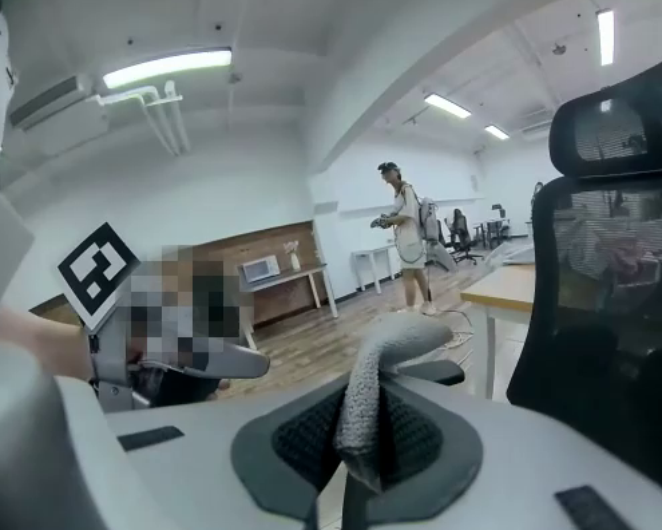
Operator: Find an armrest and give the pixel.
Robot: column 442, row 370
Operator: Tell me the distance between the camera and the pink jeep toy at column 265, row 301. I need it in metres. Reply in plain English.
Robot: No pink jeep toy in view, so I can't say.
Operator: Please determine how far apart the spot at column 424, row 166 and the spot at column 260, row 240 are. I need it in metres. Reply in plain English.
Robot: The distance separating the spot at column 424, row 166 and the spot at column 260, row 240 is roughly 3.73 metres.
Operator: What's the depth of the spot at column 388, row 221 in this frame (metres)? Reply in plain English.
Robot: From where the picture was taken, the spot at column 388, row 221 is about 1.88 metres away.
